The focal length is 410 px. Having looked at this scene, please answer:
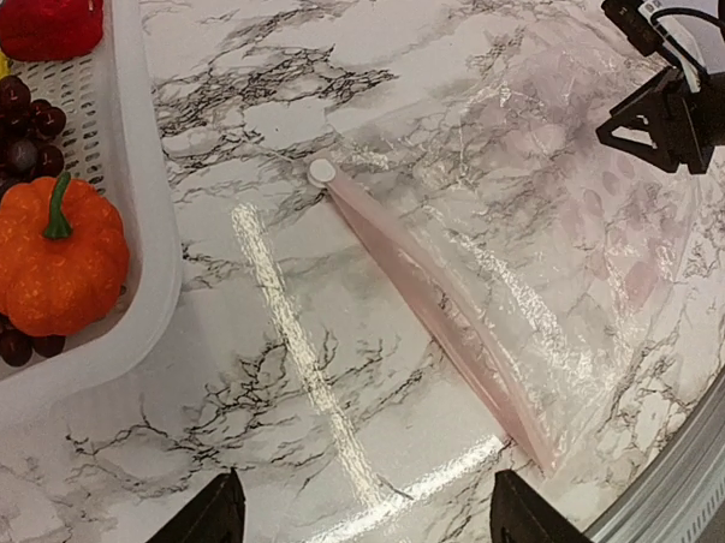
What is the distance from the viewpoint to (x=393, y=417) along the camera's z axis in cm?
22.6

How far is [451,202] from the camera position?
275 mm

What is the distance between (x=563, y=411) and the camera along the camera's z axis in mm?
253

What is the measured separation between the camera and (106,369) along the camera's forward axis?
107 mm

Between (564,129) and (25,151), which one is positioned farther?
(564,129)

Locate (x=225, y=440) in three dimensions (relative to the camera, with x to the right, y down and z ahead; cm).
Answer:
(-7.6, 9.3, 20.2)

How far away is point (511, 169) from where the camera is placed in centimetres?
29.8

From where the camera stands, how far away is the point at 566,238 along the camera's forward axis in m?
0.294

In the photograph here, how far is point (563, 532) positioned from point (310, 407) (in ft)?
0.571

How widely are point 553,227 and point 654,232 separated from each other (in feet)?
0.471

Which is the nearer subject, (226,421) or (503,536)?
(503,536)

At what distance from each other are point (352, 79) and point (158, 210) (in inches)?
8.44

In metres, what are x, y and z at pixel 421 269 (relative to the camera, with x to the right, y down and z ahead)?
(0.037, -0.001, 0.256)

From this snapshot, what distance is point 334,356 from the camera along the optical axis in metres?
0.228

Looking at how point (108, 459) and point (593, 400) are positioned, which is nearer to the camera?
point (108, 459)

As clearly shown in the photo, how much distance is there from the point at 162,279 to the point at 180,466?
133 mm

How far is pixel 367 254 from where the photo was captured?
0.820 feet
